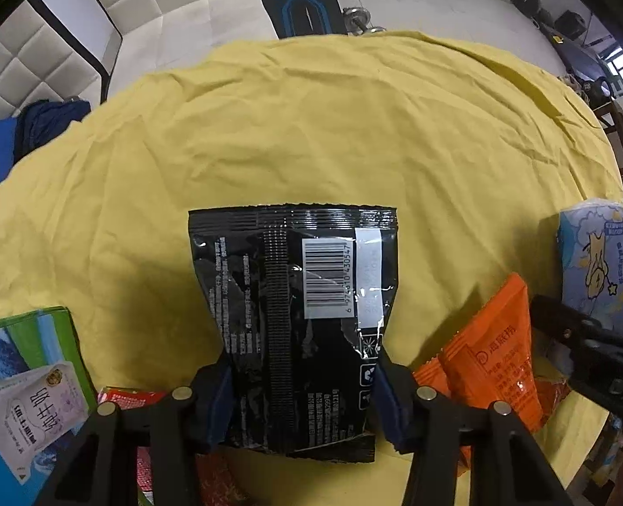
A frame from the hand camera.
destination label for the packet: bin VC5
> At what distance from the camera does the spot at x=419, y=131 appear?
Roughly 5.4 inches.
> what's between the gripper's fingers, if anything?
a black packet with a white barcode label is between the fingers.
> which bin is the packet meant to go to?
bin VC5
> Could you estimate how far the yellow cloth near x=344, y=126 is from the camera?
Roughly 5.4 inches.
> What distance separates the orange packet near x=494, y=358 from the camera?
Roughly 3.9 inches.
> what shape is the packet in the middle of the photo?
roughly rectangular
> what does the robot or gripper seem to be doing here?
it looks like it's picking up a packet from among several on a cloth-covered surface.
